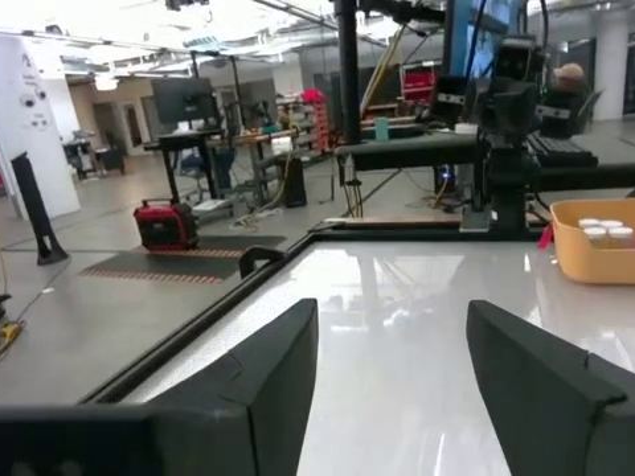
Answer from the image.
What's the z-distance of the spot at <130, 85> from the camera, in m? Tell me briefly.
The spot at <130, 85> is at a depth of 4.74 metres.
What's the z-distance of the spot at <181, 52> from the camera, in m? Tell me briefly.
The spot at <181, 52> is at a depth of 4.51 metres.
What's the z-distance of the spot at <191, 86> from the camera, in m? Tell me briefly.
The spot at <191, 86> is at a depth of 3.71 metres.
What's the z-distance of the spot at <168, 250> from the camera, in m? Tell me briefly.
The spot at <168, 250> is at a depth of 3.23 metres.
